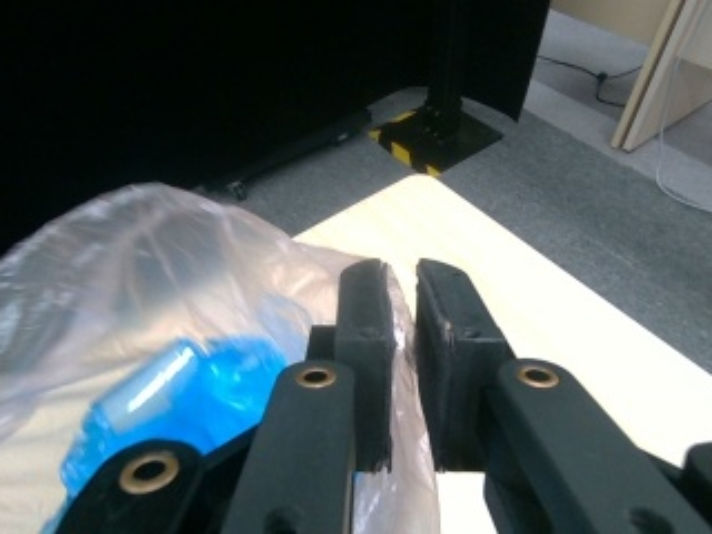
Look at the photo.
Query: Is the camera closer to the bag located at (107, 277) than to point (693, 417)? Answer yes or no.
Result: Yes
